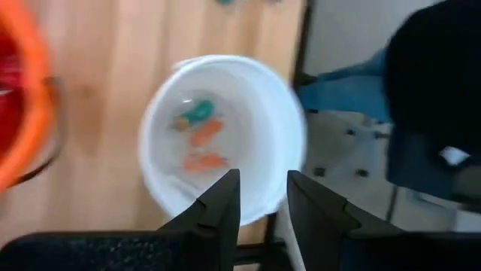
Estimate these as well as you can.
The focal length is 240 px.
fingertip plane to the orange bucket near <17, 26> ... 4.0 centimeters
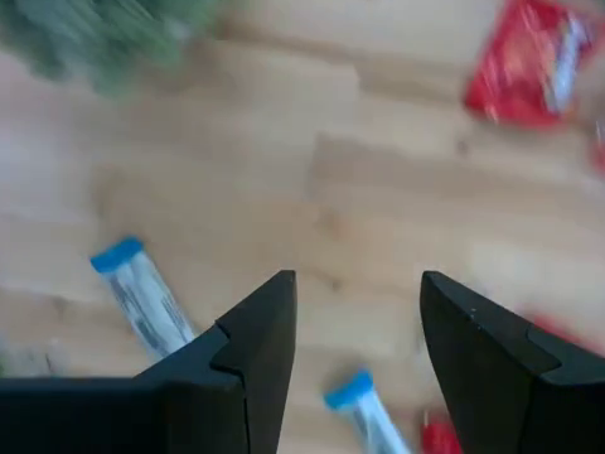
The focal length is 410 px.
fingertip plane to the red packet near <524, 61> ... 17.2 centimeters
